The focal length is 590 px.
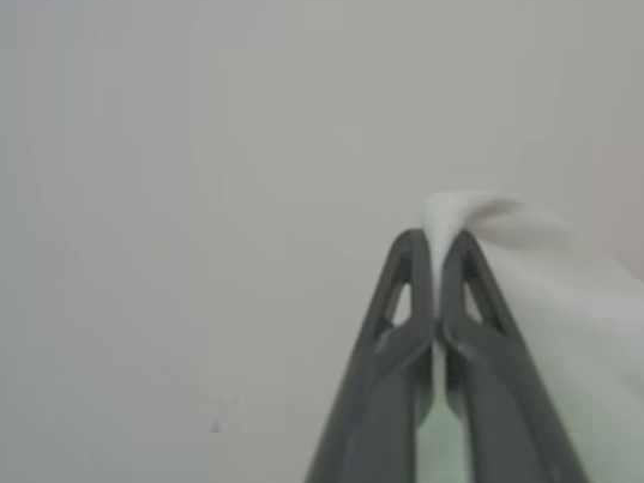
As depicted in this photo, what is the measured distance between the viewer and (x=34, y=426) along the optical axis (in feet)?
1.242

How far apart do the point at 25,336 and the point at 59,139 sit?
0.111m

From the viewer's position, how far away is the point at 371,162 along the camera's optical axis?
34.3 centimetres

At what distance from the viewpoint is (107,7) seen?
33.8cm

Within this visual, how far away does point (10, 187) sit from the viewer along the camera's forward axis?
35.7cm

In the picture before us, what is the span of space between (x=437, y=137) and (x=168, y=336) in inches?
7.54

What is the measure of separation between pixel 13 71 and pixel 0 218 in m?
0.082

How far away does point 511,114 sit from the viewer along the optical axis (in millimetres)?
328

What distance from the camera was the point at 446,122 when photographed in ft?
1.094

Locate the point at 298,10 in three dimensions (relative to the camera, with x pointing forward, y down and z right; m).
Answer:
(0.328, -0.131, -0.015)

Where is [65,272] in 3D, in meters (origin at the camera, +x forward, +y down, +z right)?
(0.362, 0.015, -0.140)

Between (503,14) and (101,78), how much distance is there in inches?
9.06

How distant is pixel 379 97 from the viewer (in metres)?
0.334

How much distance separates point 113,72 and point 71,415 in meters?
0.196

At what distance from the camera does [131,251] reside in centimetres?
35.8

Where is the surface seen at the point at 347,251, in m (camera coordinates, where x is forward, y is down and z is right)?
(0.354, 0.005, 0.015)

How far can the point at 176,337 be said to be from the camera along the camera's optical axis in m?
0.367

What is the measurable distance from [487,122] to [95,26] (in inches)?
8.96
